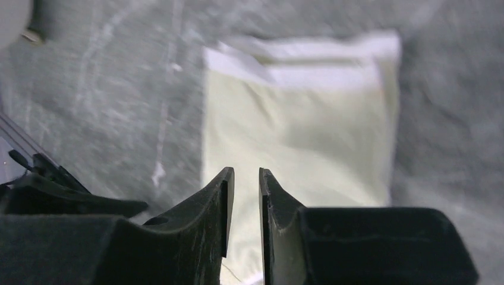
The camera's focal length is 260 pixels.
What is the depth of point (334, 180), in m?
0.191
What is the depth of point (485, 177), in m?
0.145
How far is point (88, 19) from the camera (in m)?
0.320
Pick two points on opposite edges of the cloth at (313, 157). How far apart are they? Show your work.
True span ≈ 15.7 cm
Opposite edges: (203, 157), (392, 157)
Span in pixels = 392 - 203 = 189 px
